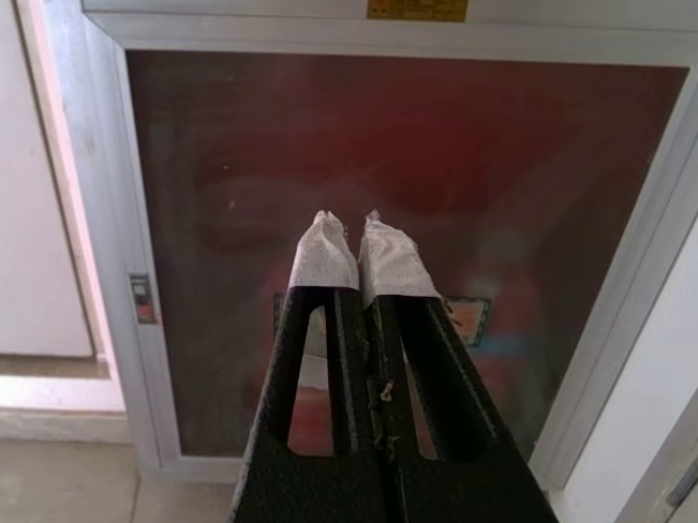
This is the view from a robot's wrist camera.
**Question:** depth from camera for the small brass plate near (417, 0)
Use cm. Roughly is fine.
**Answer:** Roughly 63 cm.

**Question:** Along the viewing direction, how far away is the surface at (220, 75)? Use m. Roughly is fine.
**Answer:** 0.68 m, roughly.

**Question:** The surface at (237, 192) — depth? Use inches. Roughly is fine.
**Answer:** Its depth is about 30 in.

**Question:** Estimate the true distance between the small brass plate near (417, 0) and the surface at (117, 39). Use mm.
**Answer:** The distance is about 285 mm.

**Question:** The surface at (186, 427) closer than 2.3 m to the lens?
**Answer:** yes

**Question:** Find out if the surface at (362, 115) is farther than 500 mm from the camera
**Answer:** yes

